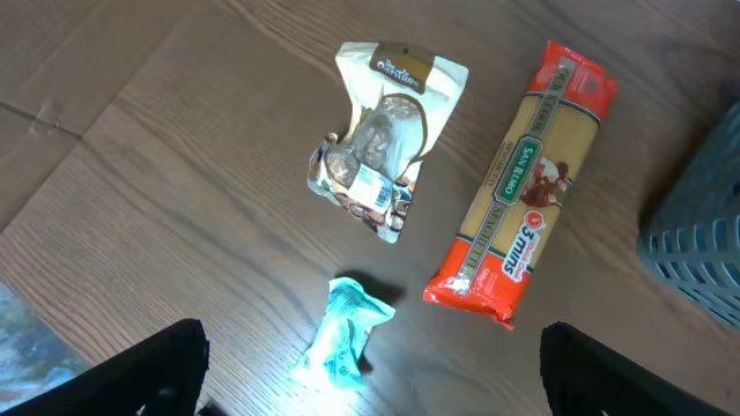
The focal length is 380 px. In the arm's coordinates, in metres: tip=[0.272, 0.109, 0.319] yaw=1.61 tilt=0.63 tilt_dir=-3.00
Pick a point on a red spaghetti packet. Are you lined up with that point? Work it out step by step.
Red spaghetti packet: at (479, 283)
Spot straight below the gripper: (392, 289)
Offset right in the picture ~ 0.089 m
Offset up in the picture ~ 0.008 m
Picture right, in the arm's axes = (cos(yaw), sin(yaw)) = (cos(1.61), sin(1.61)) = (-0.039, 0.999)
Picture up, in the arm's axes = (-sin(yaw), cos(yaw)) = (-0.999, -0.039)
Move = offset right * picture right + offset up * picture up = 0.089 * (-0.039, 0.999) + 0.008 * (-0.999, -0.039) = (-0.011, 0.089) m
Target = tip + move = (0.272, 0.109) + (-0.011, 0.089) = (0.261, 0.198) m
Length of the move = sqrt((-0.011)**2 + 0.089**2) = 0.090 m
Lined up (within 0.02 m)? 0.090 >= 0.02, so no
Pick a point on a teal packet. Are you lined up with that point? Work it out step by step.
Teal packet: at (325, 369)
Spot straight below the gripper: (392, 289)
Offset right in the picture ~ -0.066 m
Offset up in the picture ~ -0.078 m
Picture right, in the arm's axes = (cos(yaw), sin(yaw)) = (cos(1.61), sin(1.61)) = (-0.039, 0.999)
Picture up, in the arm's axes = (-sin(yaw), cos(yaw)) = (-0.999, -0.039)
Move = offset right * picture right + offset up * picture up = -0.066 * (-0.039, 0.999) + (-0.078) * (-0.999, -0.039) = (0.080, -0.063) m
Target = tip + move = (0.272, 0.109) + (0.080, -0.063) = (0.352, 0.046) m
Length of the move = sqrt(0.080**2 + (-0.063)**2) = 0.102 m
Lined up (within 0.02 m)? 0.102 >= 0.02, so no
